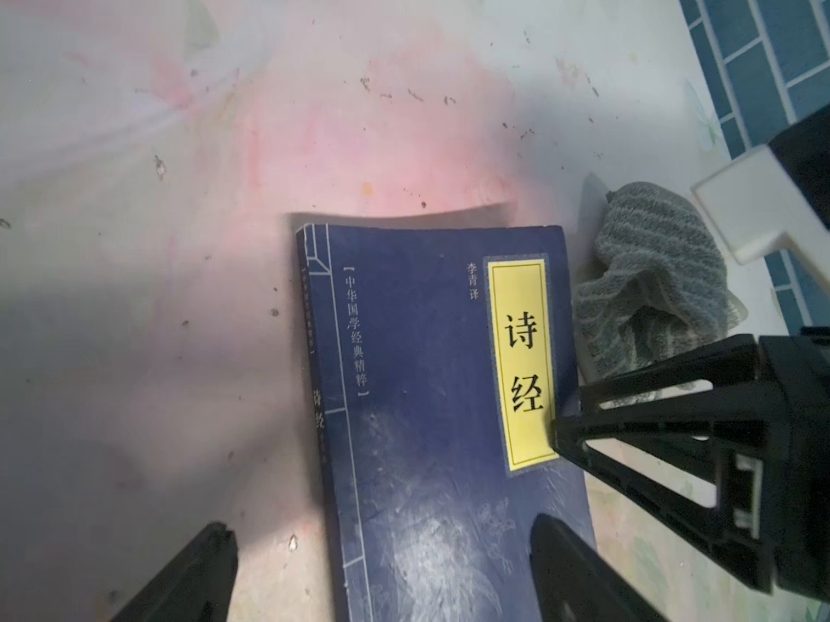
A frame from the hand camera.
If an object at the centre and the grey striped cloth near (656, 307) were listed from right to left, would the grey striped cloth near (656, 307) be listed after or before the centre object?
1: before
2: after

1

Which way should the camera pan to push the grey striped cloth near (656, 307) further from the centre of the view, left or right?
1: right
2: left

2

